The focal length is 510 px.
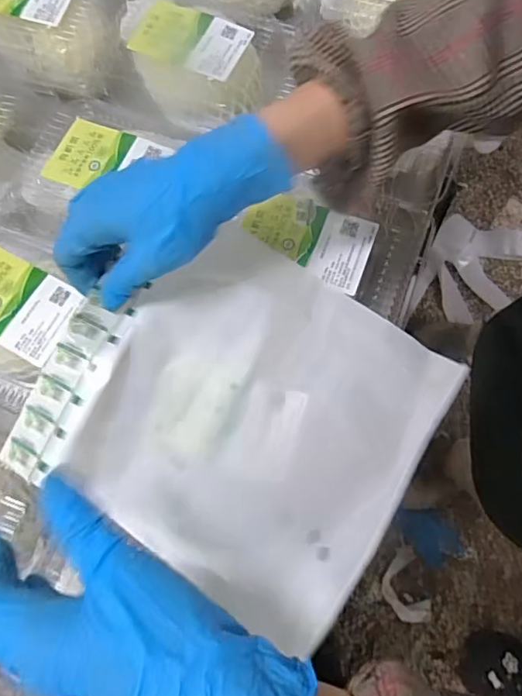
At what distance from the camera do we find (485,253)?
4.213ft

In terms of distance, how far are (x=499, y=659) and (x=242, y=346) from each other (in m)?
1.15

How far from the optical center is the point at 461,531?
1.22m

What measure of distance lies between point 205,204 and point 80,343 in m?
0.12

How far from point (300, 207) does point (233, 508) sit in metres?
0.21

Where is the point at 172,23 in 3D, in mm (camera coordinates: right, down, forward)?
(-78, -298, 425)

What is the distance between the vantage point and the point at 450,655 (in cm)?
120.0

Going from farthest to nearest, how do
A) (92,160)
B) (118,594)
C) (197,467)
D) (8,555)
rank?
1. (92,160)
2. (197,467)
3. (8,555)
4. (118,594)

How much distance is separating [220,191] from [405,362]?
17.5 centimetres

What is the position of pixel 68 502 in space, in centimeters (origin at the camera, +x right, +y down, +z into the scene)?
(-8.6, 6.5, 26.6)

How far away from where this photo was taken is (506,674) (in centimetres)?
112.4

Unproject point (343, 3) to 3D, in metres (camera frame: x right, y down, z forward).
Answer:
(0.081, -0.334, 0.432)

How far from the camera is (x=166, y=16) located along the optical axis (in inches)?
16.80

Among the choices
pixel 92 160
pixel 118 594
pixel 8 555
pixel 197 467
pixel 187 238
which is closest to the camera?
pixel 118 594

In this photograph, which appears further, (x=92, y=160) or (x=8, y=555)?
(x=92, y=160)

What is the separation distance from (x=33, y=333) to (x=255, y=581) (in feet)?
0.75

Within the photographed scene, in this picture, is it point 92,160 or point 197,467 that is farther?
point 92,160

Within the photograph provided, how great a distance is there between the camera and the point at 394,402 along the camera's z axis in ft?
1.16

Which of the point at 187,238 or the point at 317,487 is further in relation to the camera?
the point at 317,487

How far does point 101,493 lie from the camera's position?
1.183 feet

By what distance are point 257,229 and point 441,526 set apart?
41.33 inches

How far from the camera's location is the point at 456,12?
0.25 metres

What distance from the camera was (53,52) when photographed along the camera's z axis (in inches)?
18.40
